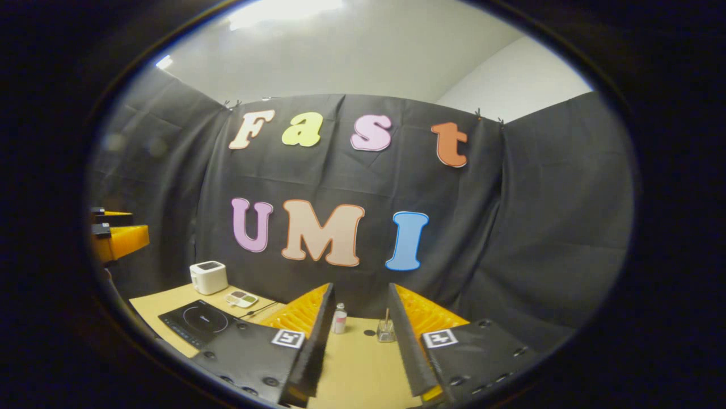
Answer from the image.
**I want to know how far the stick at column 386, row 330 is from the camera. Use metres. No need to be exact.**
0.59

**Estimate depth: the small bottle at column 339, row 319. Use metres. No need to be exact.**
0.61

**What is the distance between the camera and point column 443, row 101? Use metres. No need to be exact.**
1.72

**what depth is the small dish at column 240, row 297 at
Use metres. No need to be exact.**
0.68

**Depth check: which is nearer the camera, point column 305, row 269 or point column 430, row 83?**
point column 305, row 269

**What depth would a depth sensor at the camera report for point column 245, row 284? Use metres. No need to be exact.**
0.77

